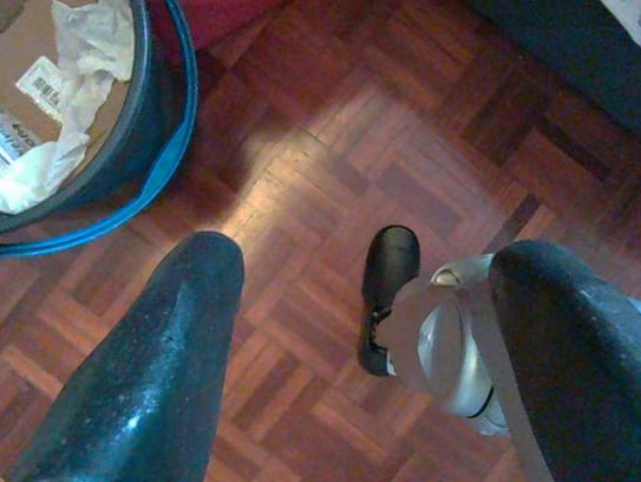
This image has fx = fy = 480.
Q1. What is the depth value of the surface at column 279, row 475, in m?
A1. approximately 0.652 m

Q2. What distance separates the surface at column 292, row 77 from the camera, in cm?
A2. approximately 65.0 cm

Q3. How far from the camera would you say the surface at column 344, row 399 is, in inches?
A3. approximately 25.7 in

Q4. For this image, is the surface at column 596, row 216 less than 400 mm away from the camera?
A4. no

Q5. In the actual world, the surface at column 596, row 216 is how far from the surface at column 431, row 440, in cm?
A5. approximately 38.7 cm

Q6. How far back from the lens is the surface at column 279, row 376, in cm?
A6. approximately 65.2 cm

